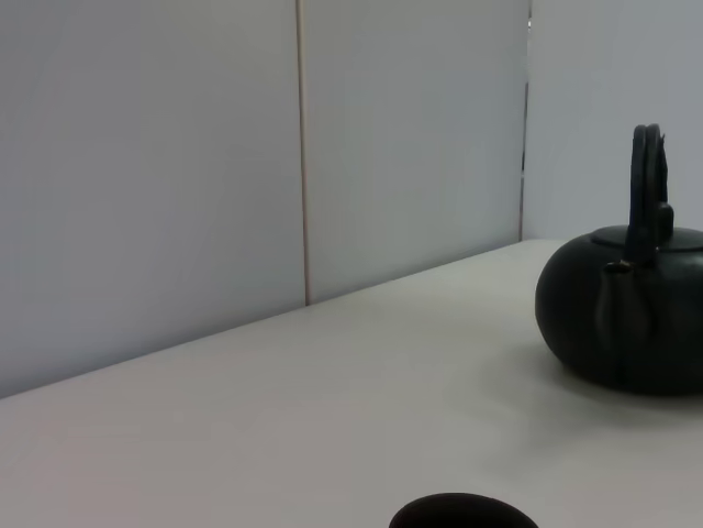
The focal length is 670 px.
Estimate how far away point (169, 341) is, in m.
0.504
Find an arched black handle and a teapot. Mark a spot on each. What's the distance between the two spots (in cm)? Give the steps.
Arched black handle: at (650, 230), depth ~ 36.8 cm
Teapot: at (618, 303), depth ~ 33.3 cm
Difference across the image ~ 4.9 cm
Depth difference = 36.8 - 33.3 = 3.5 cm
Distance = sqrt(difference across the image**2 + depth difference**2) = sqrt(4.9**2 + 3.5**2) = 6.0 cm
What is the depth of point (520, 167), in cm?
86.2
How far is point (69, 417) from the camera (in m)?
0.385
